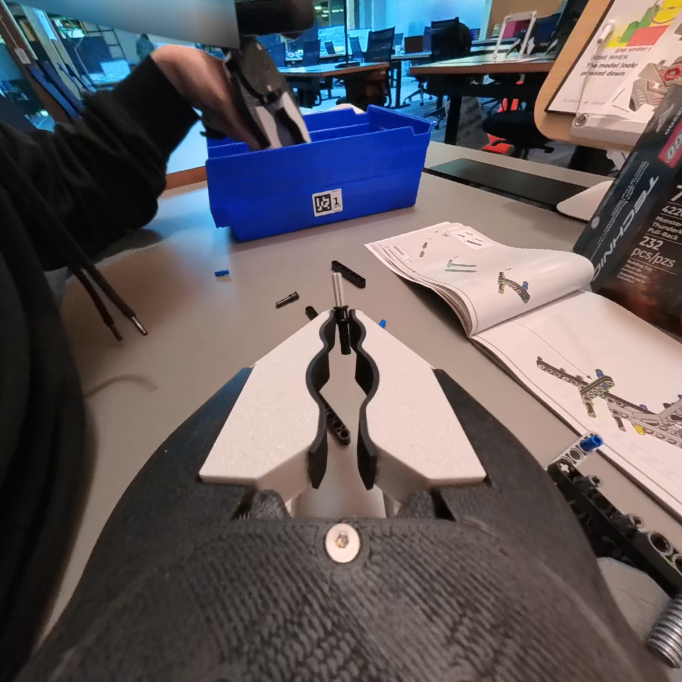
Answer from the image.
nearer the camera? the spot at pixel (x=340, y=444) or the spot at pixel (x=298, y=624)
spot at pixel (x=298, y=624)
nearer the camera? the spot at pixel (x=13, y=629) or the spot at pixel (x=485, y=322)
spot at pixel (x=13, y=629)
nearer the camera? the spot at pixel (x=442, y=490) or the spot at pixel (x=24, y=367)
spot at pixel (x=442, y=490)
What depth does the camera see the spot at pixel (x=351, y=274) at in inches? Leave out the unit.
12.1
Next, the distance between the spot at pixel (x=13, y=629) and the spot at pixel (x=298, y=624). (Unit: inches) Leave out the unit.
7.5
